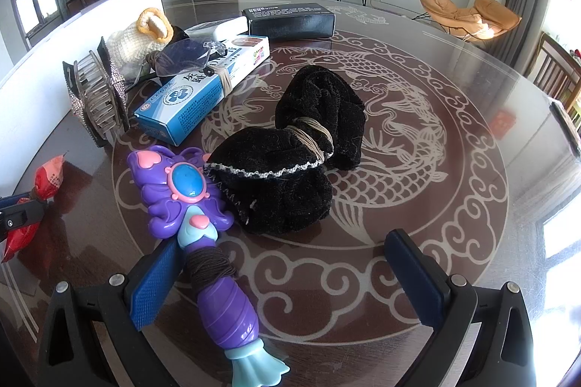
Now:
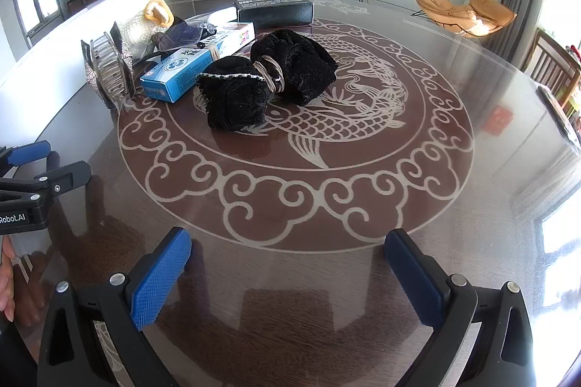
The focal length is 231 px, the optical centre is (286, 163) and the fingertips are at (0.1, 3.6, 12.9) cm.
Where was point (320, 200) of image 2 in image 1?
[367, 284]
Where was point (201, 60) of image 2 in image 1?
[208, 89]
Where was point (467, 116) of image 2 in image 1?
[500, 155]
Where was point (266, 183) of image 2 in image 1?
[306, 267]
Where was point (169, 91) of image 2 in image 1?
[171, 134]
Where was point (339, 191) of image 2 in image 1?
[385, 271]
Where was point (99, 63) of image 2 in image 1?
[86, 89]
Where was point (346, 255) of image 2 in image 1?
[391, 339]
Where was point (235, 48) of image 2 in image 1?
[249, 69]
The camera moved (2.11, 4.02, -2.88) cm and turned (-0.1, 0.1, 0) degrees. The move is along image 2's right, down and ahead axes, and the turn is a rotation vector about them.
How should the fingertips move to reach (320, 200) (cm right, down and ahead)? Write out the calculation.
In image 1: (367, 284)
Lens distortion: too large to triangulate
Depth ≈ 12.8 cm
Right of the camera = (x − centre x) × depth ÷ focal length = (320 − 286) × 12.8 ÷ 231 = 1.9 cm
Down from the camera = (y − centre y) × depth ÷ focal length = (200 − 163) × 12.8 ÷ 231 = 2.1 cm
From the fingertips = (right, down, depth) − fingertips = (1.9, 2.1, 12.8) − (0.1, 3.6, 12.9) = (1.8, -1.5, -0.1) cm
Between the fingers? maybe
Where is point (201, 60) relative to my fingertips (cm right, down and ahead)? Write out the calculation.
In image 1: (208, 89)
Lens distortion: too large to triangulate
Depth ≈ 18.7 cm
Right of the camera ≈ -7.9 cm
Down from the camera ≈ -9.6 cm
From the fingertips = (right, down, depth) − fingertips = (-7.9, -9.6, 18.7) − (0.1, 3.6, 12.9) = (-8.0, -13.2, 5.8) cm
Between the fingers? no
